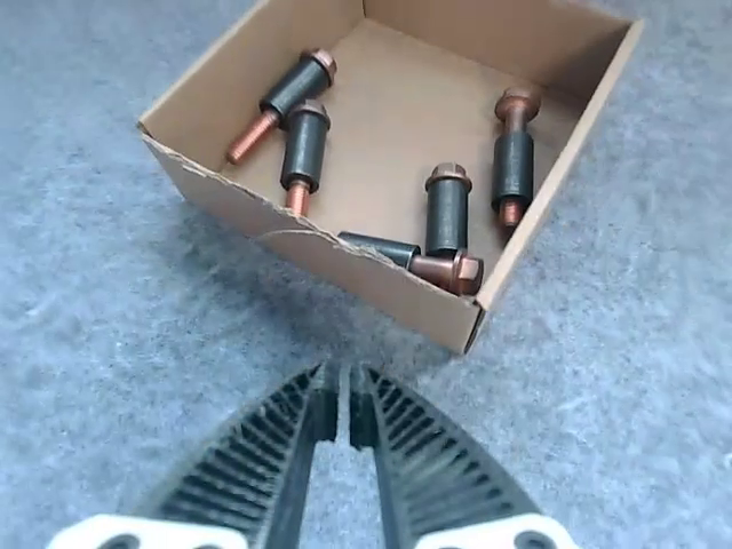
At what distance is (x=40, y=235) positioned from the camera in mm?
240

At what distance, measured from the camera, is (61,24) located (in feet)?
1.005

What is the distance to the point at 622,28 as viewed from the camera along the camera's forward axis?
222 mm

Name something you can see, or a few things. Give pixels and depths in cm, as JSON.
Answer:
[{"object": "side wall", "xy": [215, 94], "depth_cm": 22.6}]

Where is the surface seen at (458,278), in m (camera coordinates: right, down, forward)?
(0.031, 0.001, 0.204)

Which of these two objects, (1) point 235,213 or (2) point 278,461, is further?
(1) point 235,213

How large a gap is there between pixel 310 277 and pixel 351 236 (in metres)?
0.027

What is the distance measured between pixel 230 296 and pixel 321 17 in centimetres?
15.1

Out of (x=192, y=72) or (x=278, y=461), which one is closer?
(x=278, y=461)

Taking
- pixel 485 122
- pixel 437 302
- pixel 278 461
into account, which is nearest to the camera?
pixel 278 461

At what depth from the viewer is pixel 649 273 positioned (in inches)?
8.73

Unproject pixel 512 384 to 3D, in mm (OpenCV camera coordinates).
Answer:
(52, 43, 202)

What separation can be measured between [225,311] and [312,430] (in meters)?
0.121

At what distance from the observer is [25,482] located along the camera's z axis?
190 mm

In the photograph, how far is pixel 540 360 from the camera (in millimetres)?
206

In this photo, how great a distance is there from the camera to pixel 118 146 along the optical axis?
26.3 centimetres

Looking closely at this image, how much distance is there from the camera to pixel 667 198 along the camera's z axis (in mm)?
239

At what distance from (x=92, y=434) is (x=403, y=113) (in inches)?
7.86
